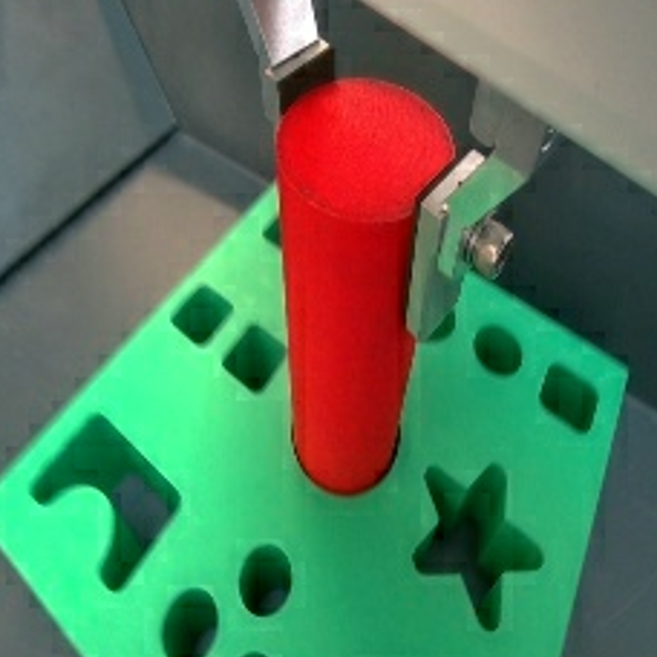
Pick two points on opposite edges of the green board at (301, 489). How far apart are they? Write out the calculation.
Real size ≈ 23.8 cm
Opposite edges: (79, 395), (573, 604)
Apparent size = √((573 - 79)² + (604 - 395)²) = 536 px
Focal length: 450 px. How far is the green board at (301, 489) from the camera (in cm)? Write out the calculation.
Depth = focal length · real size / apparent size = 450 · 23.8 / 536 = 20.0 cm
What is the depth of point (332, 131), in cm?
12.8
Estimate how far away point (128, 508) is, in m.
0.24
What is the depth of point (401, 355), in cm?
15.4
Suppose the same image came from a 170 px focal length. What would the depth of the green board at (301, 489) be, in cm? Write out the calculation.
Depth = focal length · real size / apparent size = 170 · 23.8 / 536 = 7.5 cm
